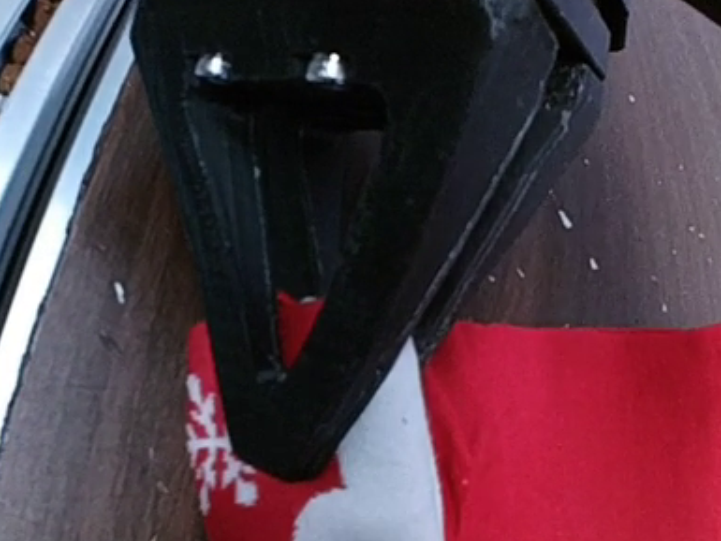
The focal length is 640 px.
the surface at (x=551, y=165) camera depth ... 4.1 inches
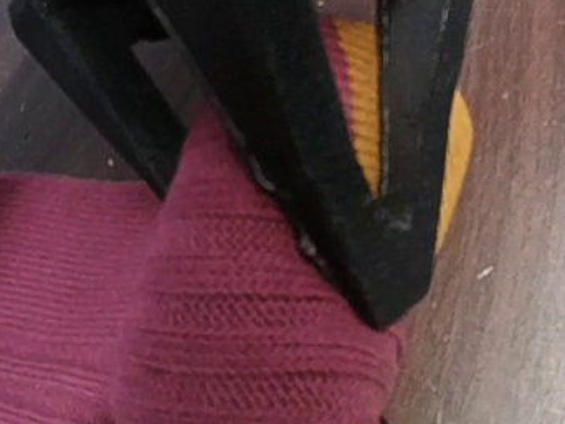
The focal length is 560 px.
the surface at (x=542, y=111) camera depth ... 5.0 inches
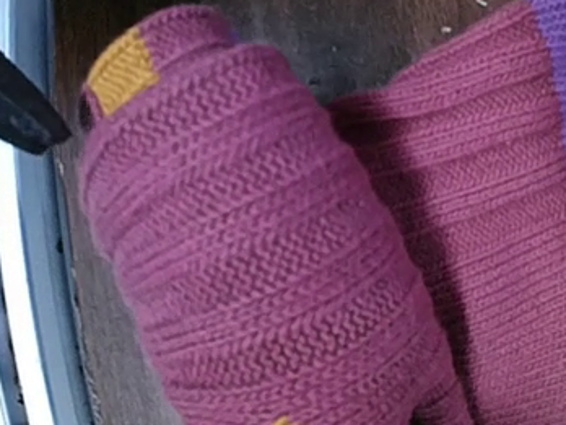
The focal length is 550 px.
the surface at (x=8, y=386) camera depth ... 5.6 inches
